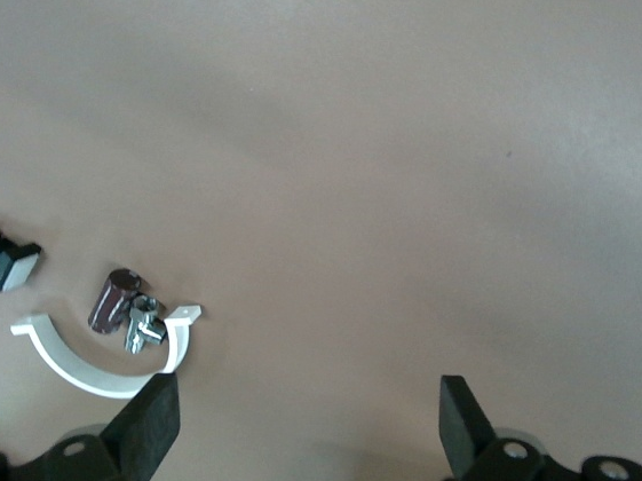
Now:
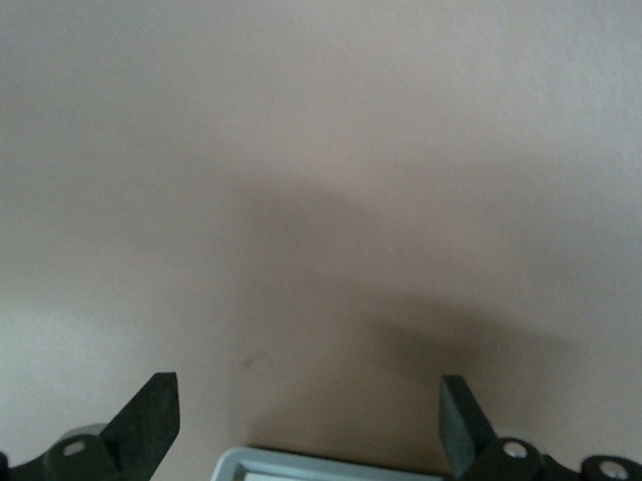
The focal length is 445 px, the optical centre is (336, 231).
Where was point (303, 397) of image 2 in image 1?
out of view
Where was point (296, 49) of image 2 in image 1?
[418, 347]
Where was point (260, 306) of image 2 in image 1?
[374, 459]
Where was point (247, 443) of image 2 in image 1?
out of view
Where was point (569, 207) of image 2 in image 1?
[557, 431]
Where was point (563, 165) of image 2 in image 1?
[555, 411]
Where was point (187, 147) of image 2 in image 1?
[348, 380]
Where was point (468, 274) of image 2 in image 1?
hidden
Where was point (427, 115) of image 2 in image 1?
[484, 382]
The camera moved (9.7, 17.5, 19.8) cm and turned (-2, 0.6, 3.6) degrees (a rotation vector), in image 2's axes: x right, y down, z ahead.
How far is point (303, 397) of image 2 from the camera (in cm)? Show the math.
Match in image 1: out of view, so can't triangulate
Depth by eye ~ 30.2 cm
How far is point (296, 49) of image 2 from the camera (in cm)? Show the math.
Match in image 1: (418, 347)
Lens distortion: small
Corrected for the turn = (418, 347) rotated by (2, -0.6, -3.6) degrees = (419, 325)
Parallax in y = 325 - 49 = 276 px
Pixels from centre = 325 - 231 = 94 px
Depth = (focal length * move down - pixels from centre * move ahead) / parallax = (445 * 17.5 - 94 * 19.8) / 276 = (7787.5 - 1861.2) / 276 = 5926.3 / 276 = 21.5 cm
